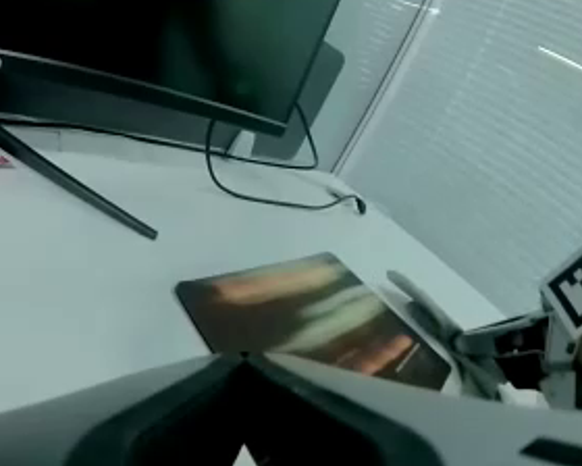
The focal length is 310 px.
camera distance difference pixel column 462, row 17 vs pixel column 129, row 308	40.0 cm
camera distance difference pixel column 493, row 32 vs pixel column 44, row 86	28.2 cm
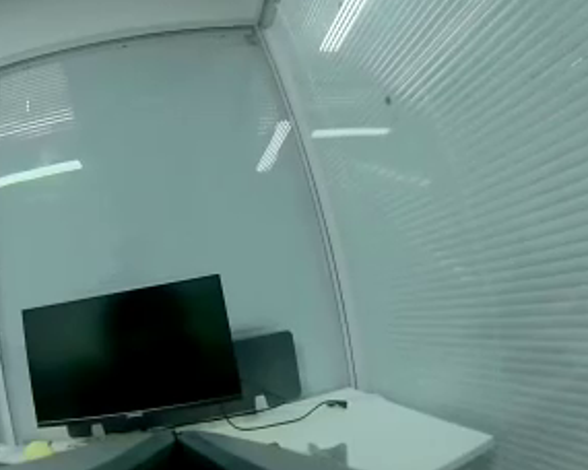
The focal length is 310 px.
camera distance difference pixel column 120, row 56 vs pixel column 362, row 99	21.6 cm
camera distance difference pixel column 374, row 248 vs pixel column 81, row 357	30.0 cm
